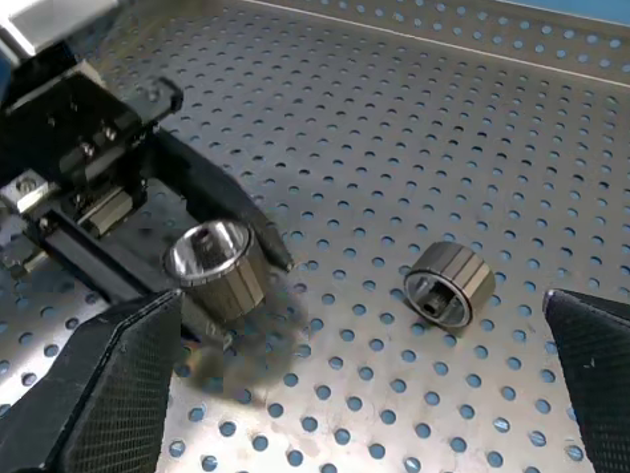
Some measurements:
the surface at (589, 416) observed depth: 9 cm.
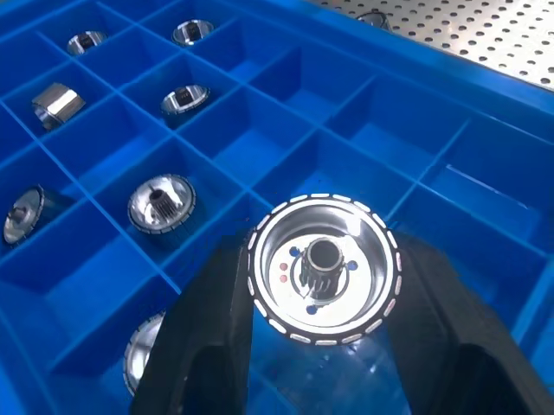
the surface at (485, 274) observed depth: 16 cm.
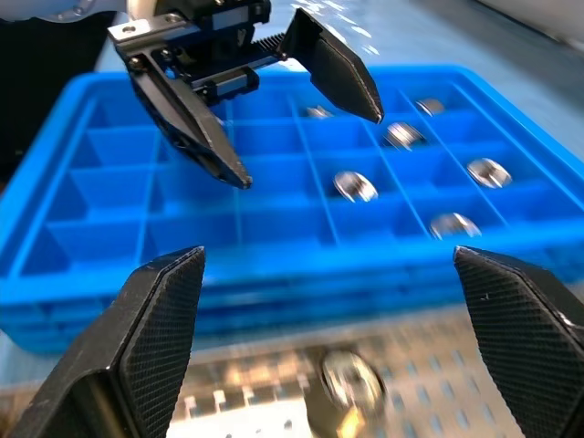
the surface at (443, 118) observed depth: 30 cm.
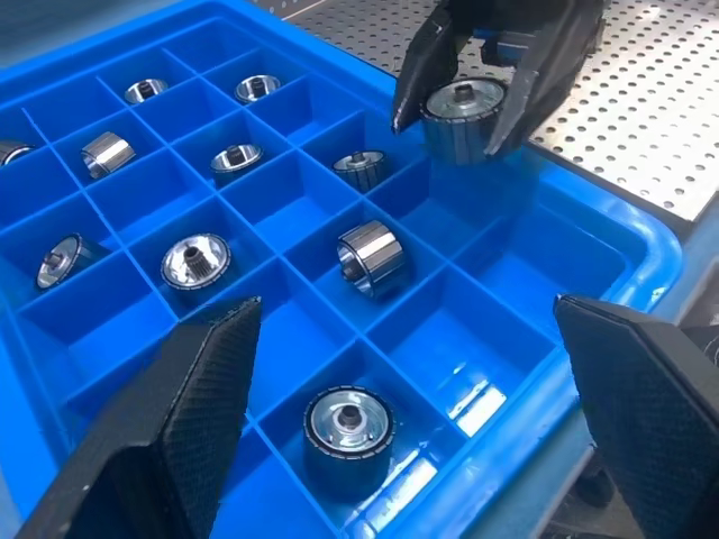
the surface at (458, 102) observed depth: 19 cm.
